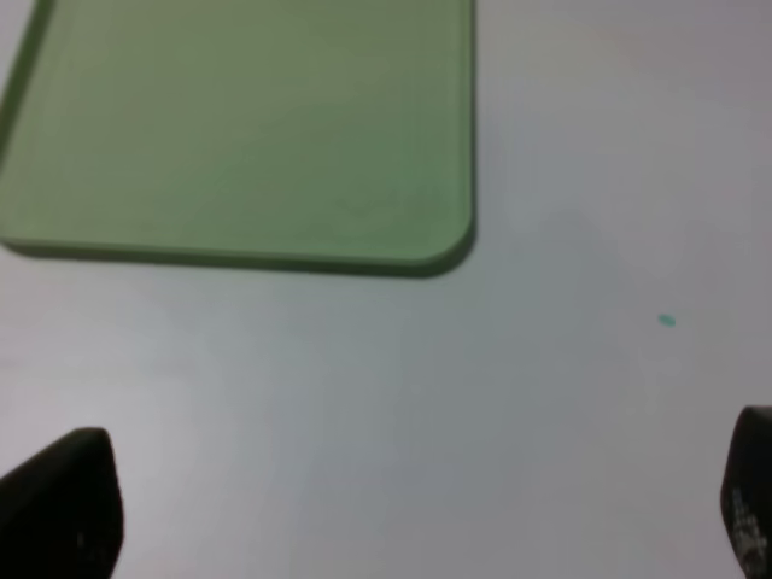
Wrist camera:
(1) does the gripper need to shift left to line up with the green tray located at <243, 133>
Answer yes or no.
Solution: yes
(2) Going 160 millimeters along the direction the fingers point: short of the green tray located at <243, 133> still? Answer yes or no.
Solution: yes
